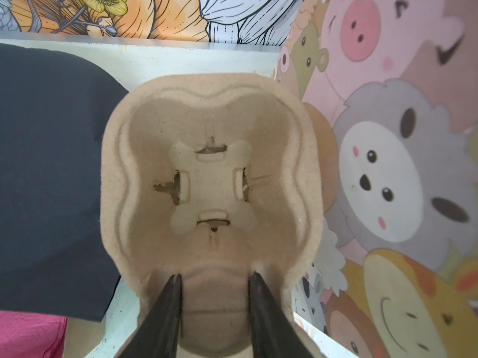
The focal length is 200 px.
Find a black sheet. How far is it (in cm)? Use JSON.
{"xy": [26, 103], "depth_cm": 17.1}
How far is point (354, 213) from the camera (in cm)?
10.2
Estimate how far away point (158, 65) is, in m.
0.271
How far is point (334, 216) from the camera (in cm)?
11.6
